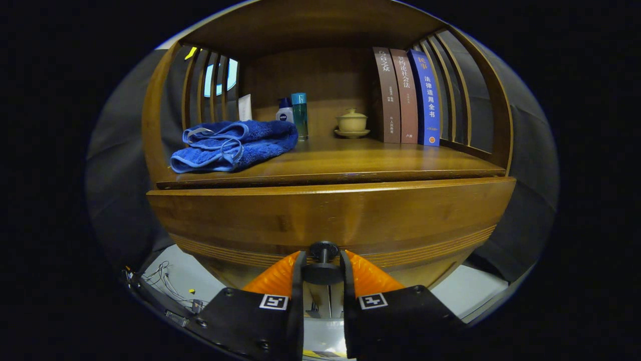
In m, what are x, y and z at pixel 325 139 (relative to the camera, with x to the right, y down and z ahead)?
(0.003, -0.130, 0.376)

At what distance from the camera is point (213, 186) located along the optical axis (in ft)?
0.489

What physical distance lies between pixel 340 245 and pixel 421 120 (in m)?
0.302

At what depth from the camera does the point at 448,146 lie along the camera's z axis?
0.257 m

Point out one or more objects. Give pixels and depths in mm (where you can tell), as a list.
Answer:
- lidded tea bowl [352,123]: 340 mm
- folded blue towel [235,145]
- countertop [360,163]: 164 mm

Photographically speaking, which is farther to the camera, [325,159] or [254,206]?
[325,159]

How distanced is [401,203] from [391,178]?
0.093ft

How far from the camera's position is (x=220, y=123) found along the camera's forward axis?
0.841 feet

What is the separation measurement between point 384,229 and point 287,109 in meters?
0.392

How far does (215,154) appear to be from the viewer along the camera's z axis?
0.552ft

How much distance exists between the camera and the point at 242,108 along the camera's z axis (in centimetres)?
36.1

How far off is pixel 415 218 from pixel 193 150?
0.295 meters

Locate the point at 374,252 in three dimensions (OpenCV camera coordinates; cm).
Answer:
(4.7, 7.0, 13.8)

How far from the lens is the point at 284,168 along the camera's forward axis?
163 millimetres

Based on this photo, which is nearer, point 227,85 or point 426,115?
point 426,115

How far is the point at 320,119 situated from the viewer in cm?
43.0

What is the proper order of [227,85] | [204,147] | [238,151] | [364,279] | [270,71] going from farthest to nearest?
1. [270,71]
2. [227,85]
3. [204,147]
4. [238,151]
5. [364,279]

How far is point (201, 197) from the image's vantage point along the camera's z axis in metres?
0.124
